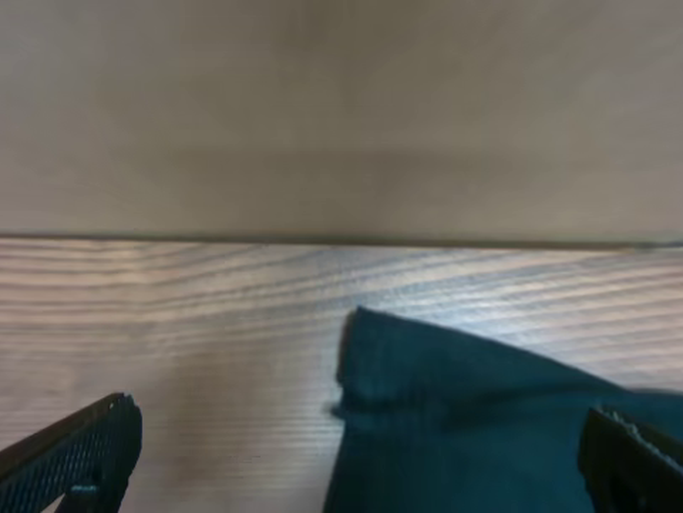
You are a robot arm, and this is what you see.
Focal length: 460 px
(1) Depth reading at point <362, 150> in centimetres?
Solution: The camera is separated from point <362, 150> by 17.8 cm.
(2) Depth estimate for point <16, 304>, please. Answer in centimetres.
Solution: The distance from the camera to point <16, 304> is 24.6 cm.
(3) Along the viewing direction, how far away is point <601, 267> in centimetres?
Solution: The distance from the camera to point <601, 267> is 25.6 cm.
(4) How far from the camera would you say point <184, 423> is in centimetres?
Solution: The range from the camera to point <184, 423> is 22.7 cm.
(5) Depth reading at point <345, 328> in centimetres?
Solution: The estimated depth of point <345, 328> from the camera is 24.3 cm.
